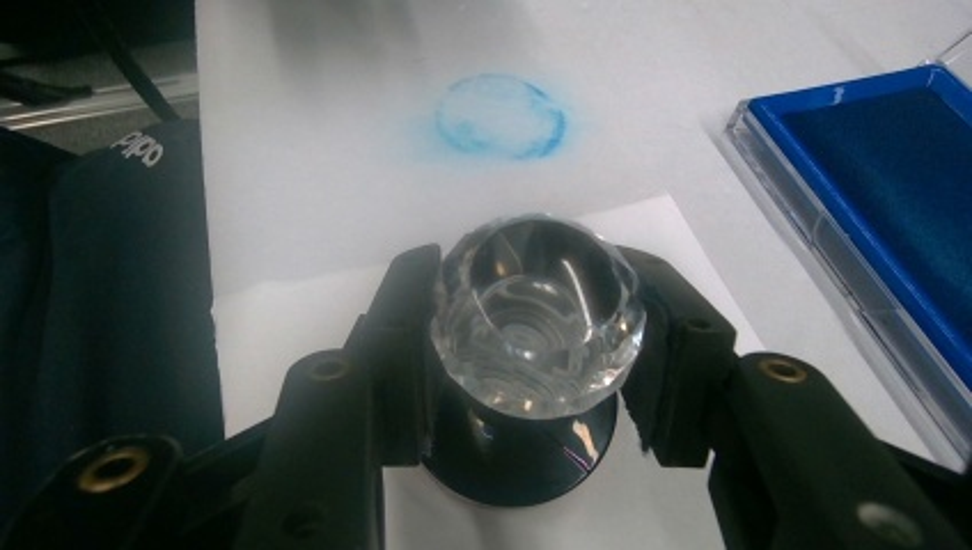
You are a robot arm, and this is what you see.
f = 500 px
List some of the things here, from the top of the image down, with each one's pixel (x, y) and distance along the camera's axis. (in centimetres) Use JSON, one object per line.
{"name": "blue ink pad", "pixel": [491, 115], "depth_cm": 18.8}
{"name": "blue ink pad", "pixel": [874, 175], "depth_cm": 16.3}
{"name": "dark blue fabric bag", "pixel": [106, 289], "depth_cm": 18.9}
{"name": "white paper sheet", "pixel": [264, 328], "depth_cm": 14.1}

